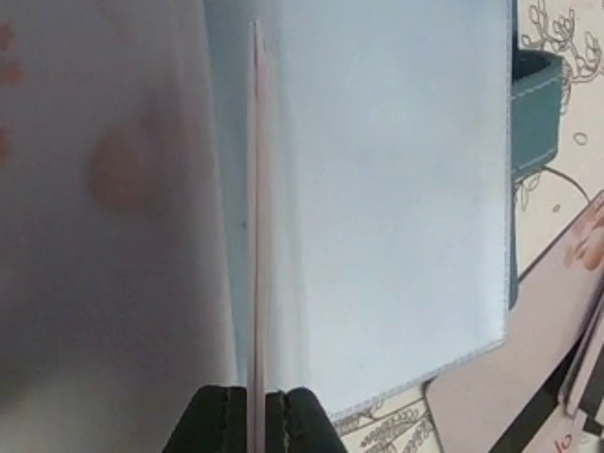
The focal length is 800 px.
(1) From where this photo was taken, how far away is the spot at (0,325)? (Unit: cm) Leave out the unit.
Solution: 10.1
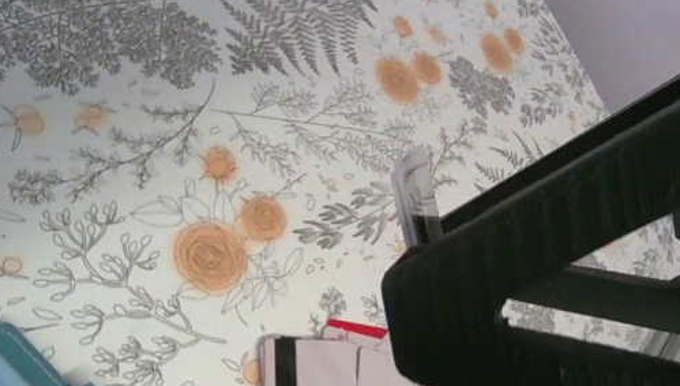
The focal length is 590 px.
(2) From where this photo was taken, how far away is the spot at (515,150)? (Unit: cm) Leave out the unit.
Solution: 51.6
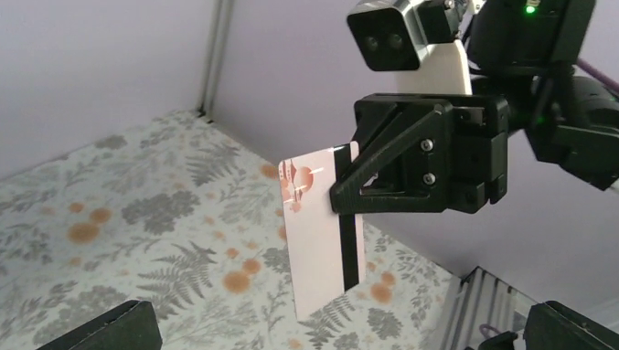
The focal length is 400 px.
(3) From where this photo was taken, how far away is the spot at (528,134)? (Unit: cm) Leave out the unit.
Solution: 29.6
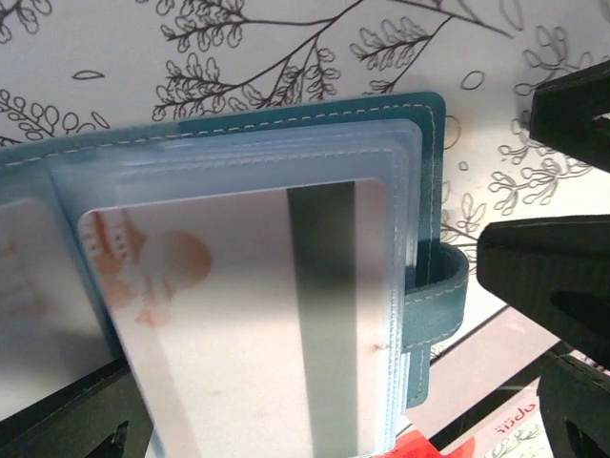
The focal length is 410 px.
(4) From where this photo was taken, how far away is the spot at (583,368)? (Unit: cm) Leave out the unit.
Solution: 7.6
